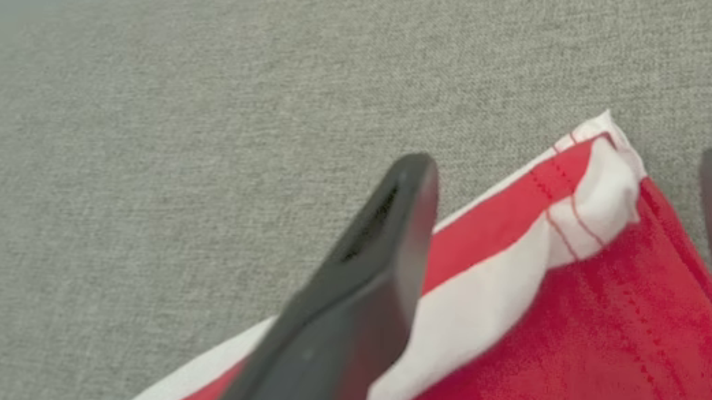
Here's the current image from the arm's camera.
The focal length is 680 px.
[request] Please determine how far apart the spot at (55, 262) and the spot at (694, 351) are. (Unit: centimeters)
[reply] approx 19.3 centimeters
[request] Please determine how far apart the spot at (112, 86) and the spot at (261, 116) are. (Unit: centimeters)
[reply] approx 7.8 centimeters
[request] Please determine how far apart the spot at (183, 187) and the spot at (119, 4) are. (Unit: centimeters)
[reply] approx 12.1 centimeters
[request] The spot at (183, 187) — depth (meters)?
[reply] Around 0.223 meters.
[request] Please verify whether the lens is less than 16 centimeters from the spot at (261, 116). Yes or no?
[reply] no
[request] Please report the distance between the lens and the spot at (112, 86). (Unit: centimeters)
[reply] 27.1 centimeters, roughly.
